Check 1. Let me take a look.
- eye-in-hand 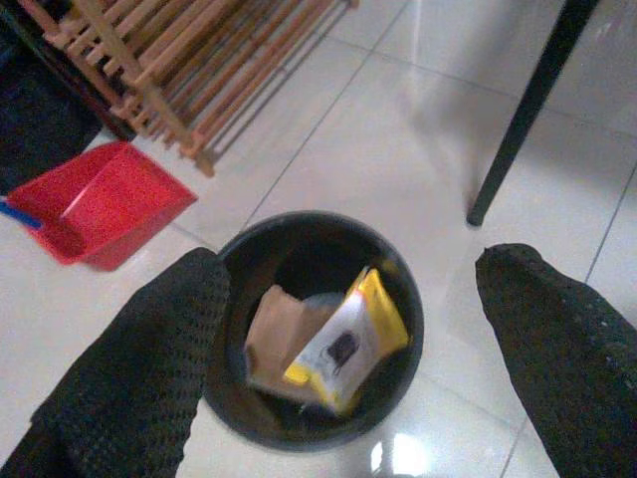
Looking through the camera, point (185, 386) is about 7.8 centimetres away.
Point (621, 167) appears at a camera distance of 67.6 centimetres.
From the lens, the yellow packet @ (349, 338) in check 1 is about 53.2 centimetres away.
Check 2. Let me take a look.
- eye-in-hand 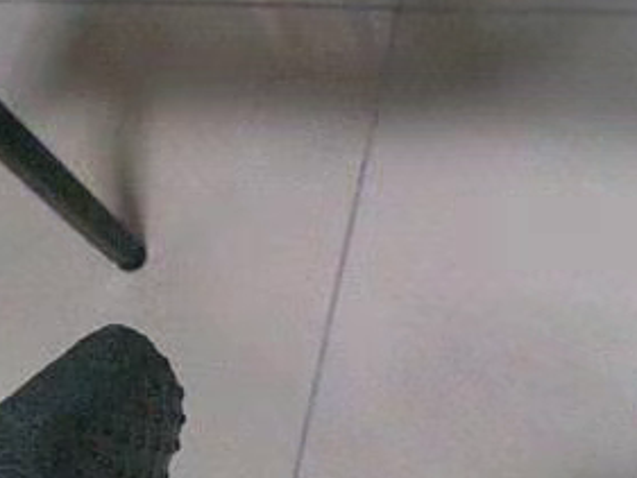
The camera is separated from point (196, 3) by 93.1 centimetres.
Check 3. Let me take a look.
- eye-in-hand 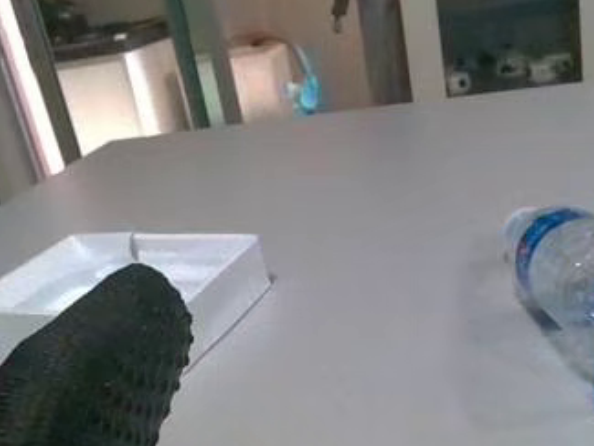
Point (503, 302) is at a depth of 39.5 centimetres.
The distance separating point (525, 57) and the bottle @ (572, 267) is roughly 94.1 centimetres.
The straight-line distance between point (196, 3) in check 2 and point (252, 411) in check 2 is 42.7 centimetres.
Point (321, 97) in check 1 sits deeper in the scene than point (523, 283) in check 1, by 75.1 centimetres.
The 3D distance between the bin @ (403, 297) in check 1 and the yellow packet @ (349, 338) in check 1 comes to 11.7 centimetres.
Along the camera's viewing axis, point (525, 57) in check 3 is 116.3 centimetres out.
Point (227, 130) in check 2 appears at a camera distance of 85.8 centimetres.
